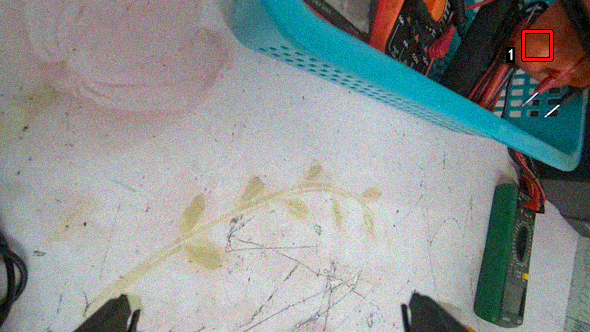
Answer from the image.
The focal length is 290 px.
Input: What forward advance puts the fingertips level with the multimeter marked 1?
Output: 171 mm.
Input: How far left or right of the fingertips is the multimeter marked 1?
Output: Right 205 mm.
